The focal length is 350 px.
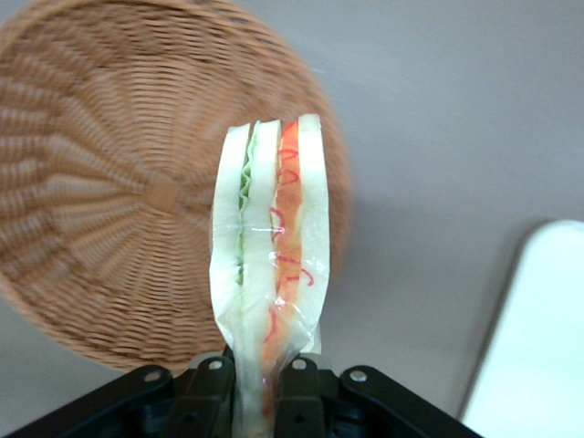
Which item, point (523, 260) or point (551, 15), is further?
point (523, 260)

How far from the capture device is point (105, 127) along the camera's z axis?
290mm

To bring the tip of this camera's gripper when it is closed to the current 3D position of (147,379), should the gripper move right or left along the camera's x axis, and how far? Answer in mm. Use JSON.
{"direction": "left", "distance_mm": 32}

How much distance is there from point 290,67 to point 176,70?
4.03 inches

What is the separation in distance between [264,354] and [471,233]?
25.7cm

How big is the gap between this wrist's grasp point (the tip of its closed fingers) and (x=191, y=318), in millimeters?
179

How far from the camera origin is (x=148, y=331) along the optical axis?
311mm

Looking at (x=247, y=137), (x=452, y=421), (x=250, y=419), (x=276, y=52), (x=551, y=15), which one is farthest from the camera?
(x=551, y=15)

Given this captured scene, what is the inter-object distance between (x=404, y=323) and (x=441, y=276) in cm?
5.7

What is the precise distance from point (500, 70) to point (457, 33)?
4.6 centimetres

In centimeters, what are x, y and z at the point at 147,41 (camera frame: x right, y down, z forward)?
(-10.9, -13.5, 26.1)

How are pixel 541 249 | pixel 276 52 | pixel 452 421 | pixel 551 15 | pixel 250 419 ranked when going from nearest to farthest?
pixel 452 421 → pixel 250 419 → pixel 276 52 → pixel 551 15 → pixel 541 249

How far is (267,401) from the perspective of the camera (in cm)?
11.6

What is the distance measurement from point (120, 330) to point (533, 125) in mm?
390

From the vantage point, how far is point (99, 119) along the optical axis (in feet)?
0.946

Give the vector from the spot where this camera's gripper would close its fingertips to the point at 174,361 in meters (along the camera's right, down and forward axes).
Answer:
(-0.087, 0.062, 0.129)

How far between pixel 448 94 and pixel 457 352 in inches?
9.39

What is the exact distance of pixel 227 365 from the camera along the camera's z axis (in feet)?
0.384

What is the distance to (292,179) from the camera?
138mm

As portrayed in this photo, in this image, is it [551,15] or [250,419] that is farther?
[551,15]

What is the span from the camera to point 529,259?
0.314m

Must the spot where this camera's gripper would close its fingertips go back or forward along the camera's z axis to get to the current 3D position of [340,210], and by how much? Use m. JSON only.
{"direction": "forward", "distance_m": 0.089}

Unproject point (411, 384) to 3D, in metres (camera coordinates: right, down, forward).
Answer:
(0.116, 0.160, 0.351)

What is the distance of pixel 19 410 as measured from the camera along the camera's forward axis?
37.0cm

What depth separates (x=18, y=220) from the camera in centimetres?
29.2

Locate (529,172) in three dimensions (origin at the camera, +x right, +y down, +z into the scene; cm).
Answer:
(20.0, -4.3, 29.9)

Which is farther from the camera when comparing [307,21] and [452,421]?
[307,21]
